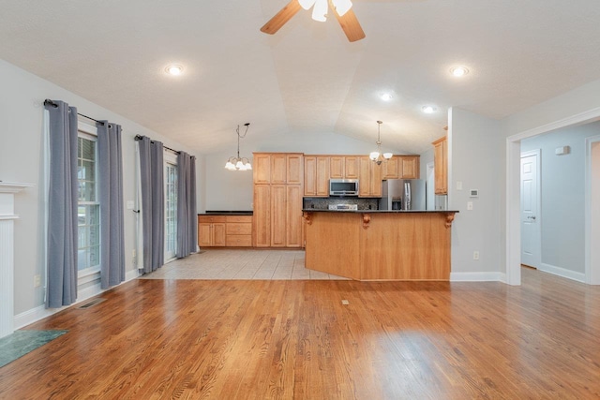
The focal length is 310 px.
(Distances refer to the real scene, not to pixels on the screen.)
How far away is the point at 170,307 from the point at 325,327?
174 centimetres

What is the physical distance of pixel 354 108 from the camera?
5645 millimetres

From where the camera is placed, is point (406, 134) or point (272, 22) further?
point (406, 134)

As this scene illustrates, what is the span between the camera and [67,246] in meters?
3.16

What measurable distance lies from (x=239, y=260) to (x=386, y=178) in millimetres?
4115

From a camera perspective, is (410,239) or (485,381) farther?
(410,239)

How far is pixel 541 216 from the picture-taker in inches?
205

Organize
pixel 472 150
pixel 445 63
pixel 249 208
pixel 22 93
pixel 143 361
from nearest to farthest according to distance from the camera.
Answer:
pixel 143 361 → pixel 22 93 → pixel 445 63 → pixel 472 150 → pixel 249 208

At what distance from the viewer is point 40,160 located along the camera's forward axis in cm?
306

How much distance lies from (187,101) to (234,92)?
696 mm

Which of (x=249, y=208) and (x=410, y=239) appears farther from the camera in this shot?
(x=249, y=208)

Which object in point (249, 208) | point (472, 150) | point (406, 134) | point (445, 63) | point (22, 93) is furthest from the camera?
point (249, 208)

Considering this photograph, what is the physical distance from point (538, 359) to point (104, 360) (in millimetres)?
3109

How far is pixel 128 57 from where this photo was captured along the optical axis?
3.12m

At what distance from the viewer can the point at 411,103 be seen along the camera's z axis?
4770mm

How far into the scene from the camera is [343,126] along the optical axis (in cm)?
714

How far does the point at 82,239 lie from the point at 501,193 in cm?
568

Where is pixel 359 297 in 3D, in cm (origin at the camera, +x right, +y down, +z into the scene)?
(72, 118, 372)

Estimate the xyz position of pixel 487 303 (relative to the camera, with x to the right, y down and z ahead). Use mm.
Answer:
(2100, 1168, 3465)

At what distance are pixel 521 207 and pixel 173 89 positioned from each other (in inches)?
244

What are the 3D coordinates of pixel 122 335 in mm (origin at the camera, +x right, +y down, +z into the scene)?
(-1514, 1159, 2631)

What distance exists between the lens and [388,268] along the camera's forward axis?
4559 millimetres

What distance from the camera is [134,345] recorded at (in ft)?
8.03
